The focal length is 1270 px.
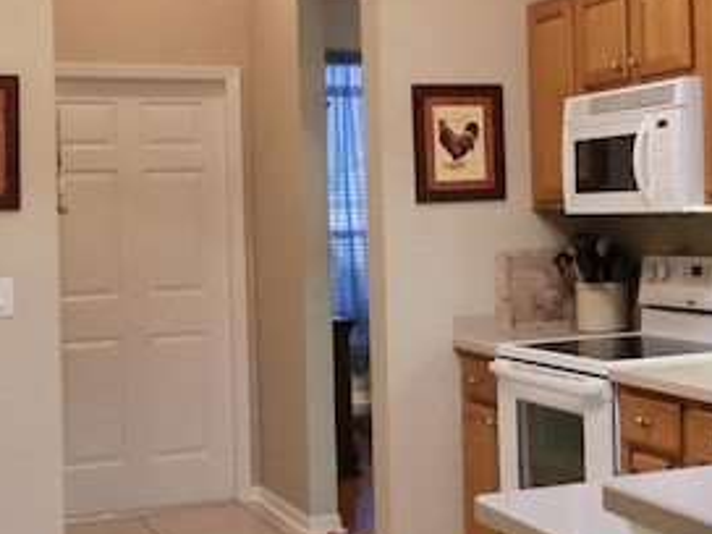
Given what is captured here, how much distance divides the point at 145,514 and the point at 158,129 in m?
1.84

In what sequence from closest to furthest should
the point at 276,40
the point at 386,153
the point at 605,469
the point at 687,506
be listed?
the point at 687,506, the point at 605,469, the point at 386,153, the point at 276,40

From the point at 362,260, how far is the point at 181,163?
265 cm

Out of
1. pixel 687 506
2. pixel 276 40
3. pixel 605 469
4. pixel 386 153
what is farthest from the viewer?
pixel 276 40

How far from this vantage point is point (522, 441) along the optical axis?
13.7 ft

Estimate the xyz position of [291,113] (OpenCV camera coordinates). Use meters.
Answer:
(-0.28, -0.67, 5.65)

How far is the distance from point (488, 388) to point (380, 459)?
0.53 meters

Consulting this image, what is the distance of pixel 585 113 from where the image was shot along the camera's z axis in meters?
4.26

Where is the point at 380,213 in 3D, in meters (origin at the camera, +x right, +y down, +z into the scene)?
(0.09, -0.20, 4.65)

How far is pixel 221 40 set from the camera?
6318 mm

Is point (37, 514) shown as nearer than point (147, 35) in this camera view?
Yes

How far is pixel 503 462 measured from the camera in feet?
14.0

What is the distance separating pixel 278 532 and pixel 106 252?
158 cm

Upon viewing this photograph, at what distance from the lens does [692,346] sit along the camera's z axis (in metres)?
4.04

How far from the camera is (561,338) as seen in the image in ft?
14.3

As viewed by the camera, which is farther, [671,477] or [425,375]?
[425,375]

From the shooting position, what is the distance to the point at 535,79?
472 centimetres

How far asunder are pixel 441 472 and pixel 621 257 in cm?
104

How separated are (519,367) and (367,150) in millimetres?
1106

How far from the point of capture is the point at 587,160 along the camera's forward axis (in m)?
4.26

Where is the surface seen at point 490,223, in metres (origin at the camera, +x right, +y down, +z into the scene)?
(0.51, -0.16, 4.74)

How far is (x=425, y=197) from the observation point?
466 cm

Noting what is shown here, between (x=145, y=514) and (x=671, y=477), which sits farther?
(x=145, y=514)
